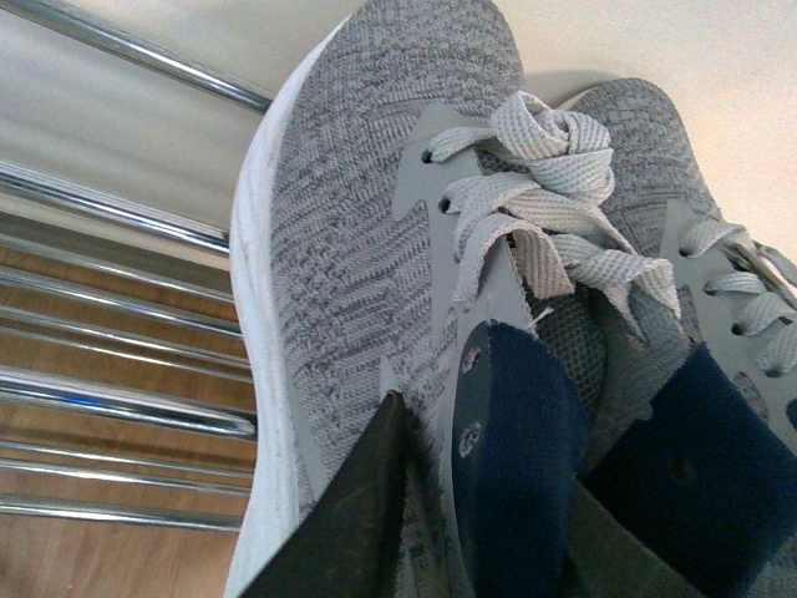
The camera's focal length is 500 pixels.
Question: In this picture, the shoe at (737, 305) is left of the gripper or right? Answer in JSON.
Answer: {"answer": "right"}

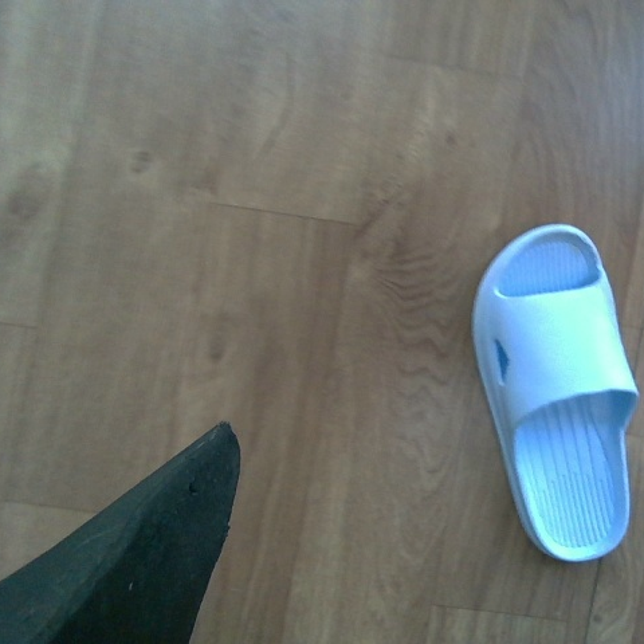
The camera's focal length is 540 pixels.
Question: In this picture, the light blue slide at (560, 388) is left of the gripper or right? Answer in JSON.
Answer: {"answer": "right"}

